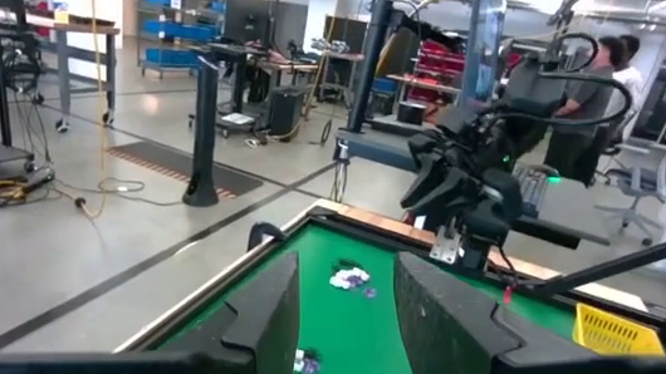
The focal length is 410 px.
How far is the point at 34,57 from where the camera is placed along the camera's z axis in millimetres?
3373

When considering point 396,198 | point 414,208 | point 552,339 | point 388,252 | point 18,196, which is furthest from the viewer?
point 396,198

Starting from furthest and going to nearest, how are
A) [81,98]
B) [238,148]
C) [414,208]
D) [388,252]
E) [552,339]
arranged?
1. [81,98]
2. [238,148]
3. [388,252]
4. [414,208]
5. [552,339]

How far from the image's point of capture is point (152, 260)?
2137mm

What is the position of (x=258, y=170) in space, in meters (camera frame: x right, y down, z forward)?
(-0.690, -0.154, 3.719)

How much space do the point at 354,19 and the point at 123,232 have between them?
13.844 feet

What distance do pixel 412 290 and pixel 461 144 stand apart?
46.3 centimetres

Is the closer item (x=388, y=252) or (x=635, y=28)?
(x=388, y=252)

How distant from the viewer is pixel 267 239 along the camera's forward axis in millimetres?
824

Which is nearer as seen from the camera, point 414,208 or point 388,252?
point 414,208

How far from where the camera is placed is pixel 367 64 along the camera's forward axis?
1210 millimetres

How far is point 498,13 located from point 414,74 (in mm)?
5078

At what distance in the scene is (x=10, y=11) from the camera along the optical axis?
8.640 feet

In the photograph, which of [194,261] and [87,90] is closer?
[194,261]

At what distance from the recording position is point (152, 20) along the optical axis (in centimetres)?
520.4

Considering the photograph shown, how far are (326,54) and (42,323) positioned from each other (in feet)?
14.43

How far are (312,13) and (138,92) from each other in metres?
2.50

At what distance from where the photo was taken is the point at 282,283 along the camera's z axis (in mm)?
84

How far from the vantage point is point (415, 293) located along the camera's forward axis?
0.09 m

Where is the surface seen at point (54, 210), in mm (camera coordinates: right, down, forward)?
(-1730, 144, 2417)

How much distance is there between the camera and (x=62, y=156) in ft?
10.49

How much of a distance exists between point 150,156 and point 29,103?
4.686ft

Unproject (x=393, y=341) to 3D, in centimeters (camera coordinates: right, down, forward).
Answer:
(9.2, 23.6, 61.7)
